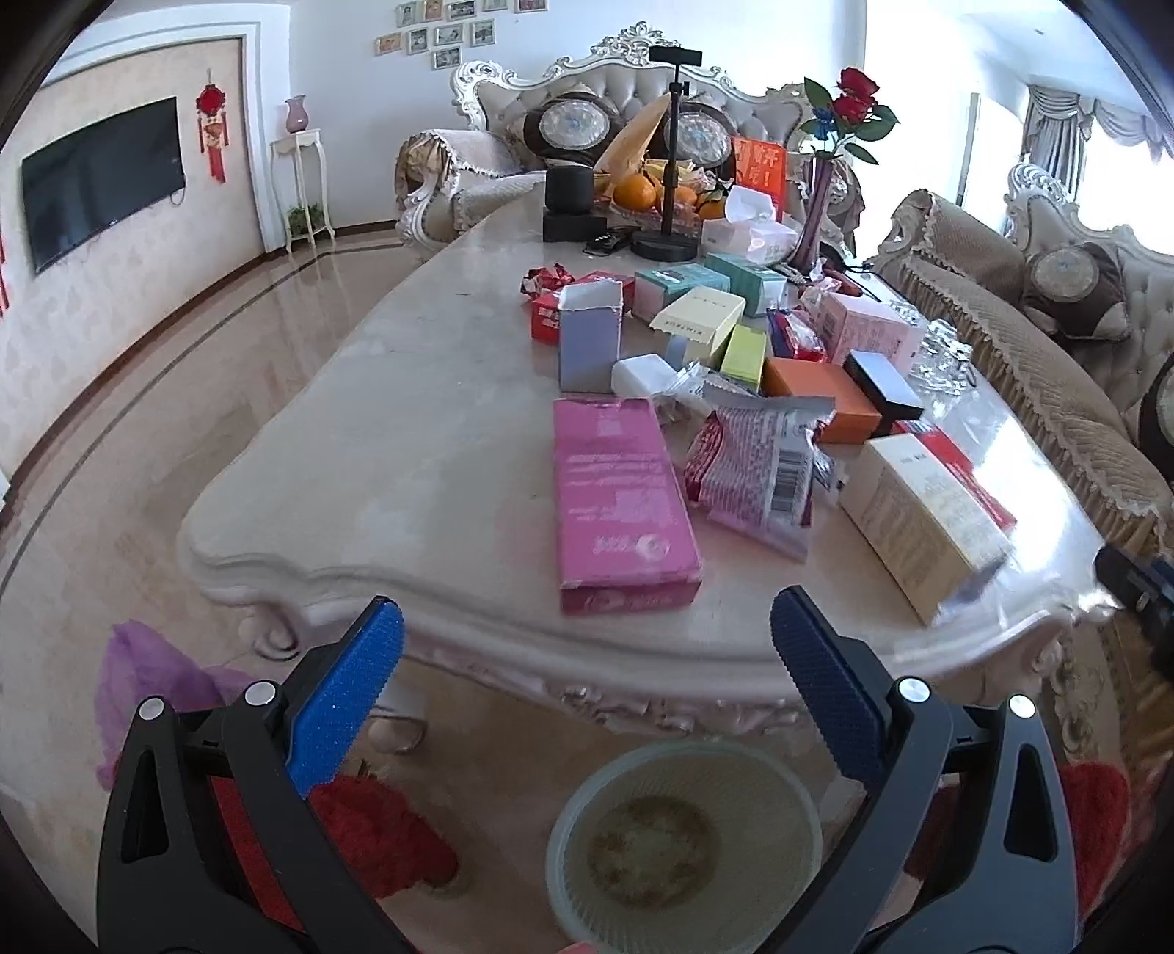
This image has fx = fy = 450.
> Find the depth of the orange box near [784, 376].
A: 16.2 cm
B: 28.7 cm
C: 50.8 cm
B
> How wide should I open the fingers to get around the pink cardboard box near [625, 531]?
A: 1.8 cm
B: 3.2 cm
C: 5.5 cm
C
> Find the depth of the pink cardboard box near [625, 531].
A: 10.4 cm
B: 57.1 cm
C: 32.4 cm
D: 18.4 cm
D
